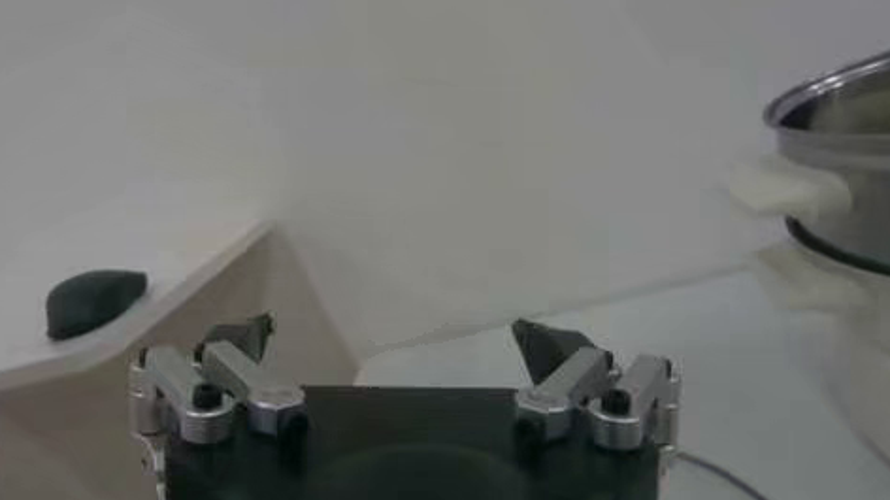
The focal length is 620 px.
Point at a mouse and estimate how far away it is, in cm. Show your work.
Pixel: (97, 295)
Edge pixels: (47, 318), (145, 278)
Size in the image = √((145 - 47)² + (318 - 278)²) = 106 px
Physical size ≈ 8.5 cm
Distance = focal length × physical size / size in the image = 620 × 8.5 / 106 = 49.7 cm
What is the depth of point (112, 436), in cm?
88.9
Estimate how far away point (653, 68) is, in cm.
64.1
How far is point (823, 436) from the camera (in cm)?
41.7
